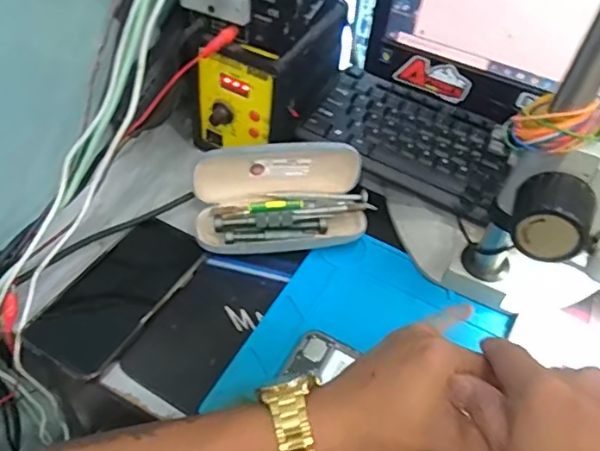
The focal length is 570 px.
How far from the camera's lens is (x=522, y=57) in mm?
495

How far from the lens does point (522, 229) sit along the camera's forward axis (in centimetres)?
38.0

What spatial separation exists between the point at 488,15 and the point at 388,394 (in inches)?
13.28

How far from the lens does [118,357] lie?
44.6 centimetres

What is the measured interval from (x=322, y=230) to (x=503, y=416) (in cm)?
27.8

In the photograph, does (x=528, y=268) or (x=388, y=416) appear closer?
(x=388, y=416)

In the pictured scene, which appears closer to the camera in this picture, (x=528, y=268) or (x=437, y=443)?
(x=437, y=443)

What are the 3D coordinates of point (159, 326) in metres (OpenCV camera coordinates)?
(-0.117, 0.084, 0.469)

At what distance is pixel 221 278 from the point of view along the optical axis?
0.501 meters

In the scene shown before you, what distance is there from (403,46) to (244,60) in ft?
0.498

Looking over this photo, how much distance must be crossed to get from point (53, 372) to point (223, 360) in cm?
26.8

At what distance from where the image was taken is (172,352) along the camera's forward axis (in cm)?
45.8

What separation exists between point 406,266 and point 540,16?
0.790 feet

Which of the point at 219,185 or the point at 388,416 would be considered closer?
the point at 388,416

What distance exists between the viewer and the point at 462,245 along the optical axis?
0.523 meters

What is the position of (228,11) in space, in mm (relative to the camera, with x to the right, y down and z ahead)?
(-62, -184, 490)

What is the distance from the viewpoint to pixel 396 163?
0.556 metres

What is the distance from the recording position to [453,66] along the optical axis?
0.529 m

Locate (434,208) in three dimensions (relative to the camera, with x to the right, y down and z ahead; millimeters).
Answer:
(131, -17, 552)

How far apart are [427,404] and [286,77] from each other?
324 mm

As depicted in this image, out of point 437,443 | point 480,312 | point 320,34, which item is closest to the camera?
point 437,443

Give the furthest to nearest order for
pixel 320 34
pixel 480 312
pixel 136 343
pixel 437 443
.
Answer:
pixel 320 34, pixel 480 312, pixel 136 343, pixel 437 443

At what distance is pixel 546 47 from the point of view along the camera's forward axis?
0.480 m
